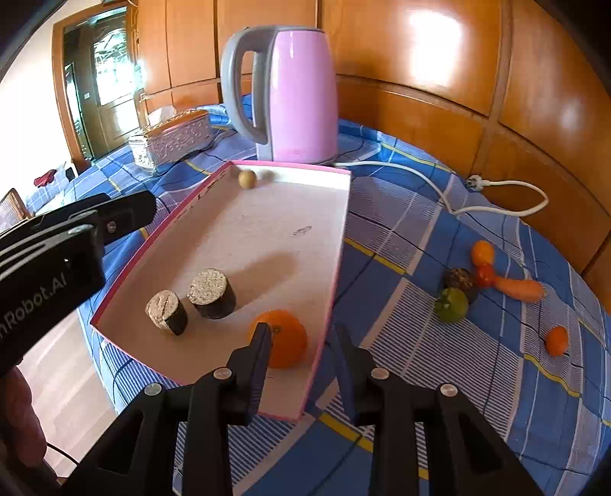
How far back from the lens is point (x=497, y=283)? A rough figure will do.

21 cm

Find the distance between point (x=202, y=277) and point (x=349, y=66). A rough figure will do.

50 cm

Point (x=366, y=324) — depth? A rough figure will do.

18 cm

